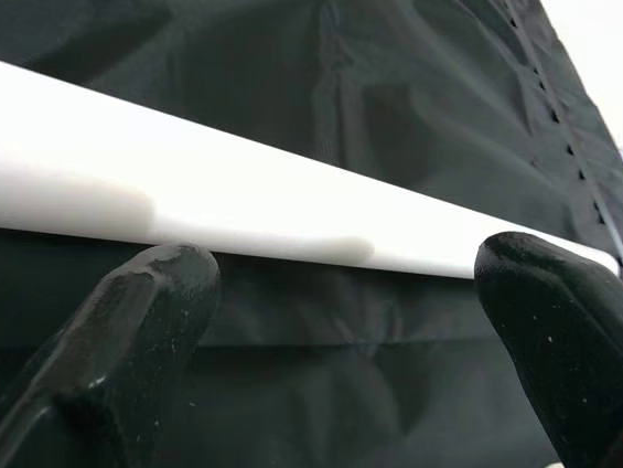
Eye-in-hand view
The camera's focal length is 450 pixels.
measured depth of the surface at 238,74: 179mm.
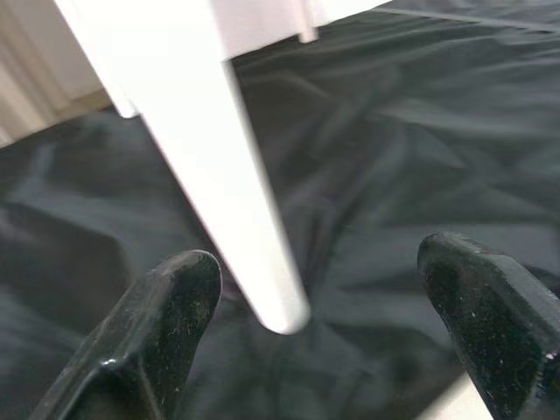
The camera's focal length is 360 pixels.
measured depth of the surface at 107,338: 61mm.
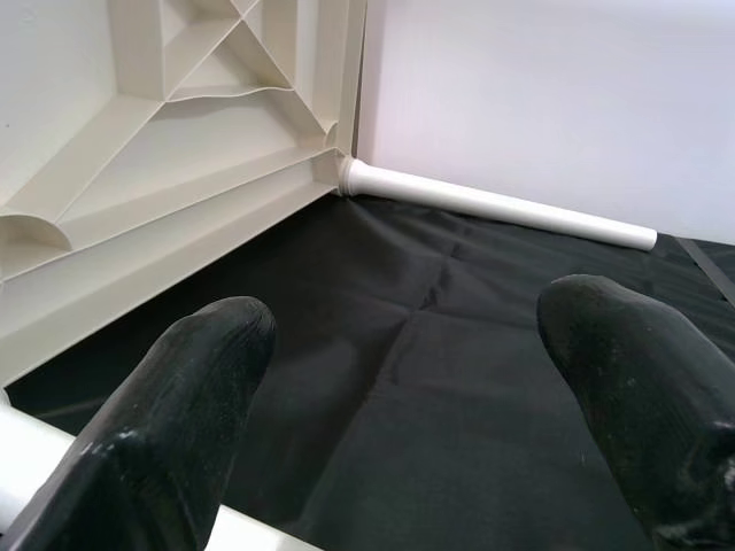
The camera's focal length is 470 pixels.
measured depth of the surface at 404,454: 249mm.
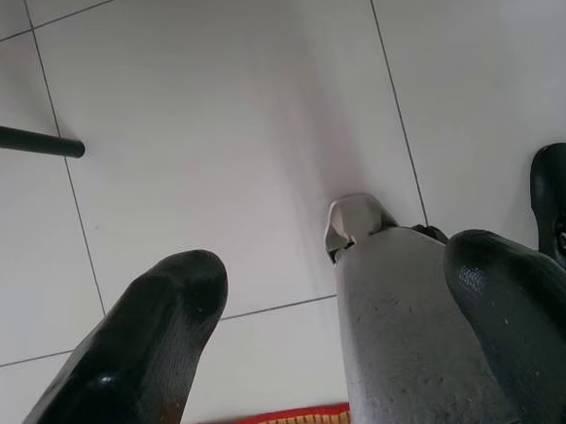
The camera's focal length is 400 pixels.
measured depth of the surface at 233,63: 605mm.
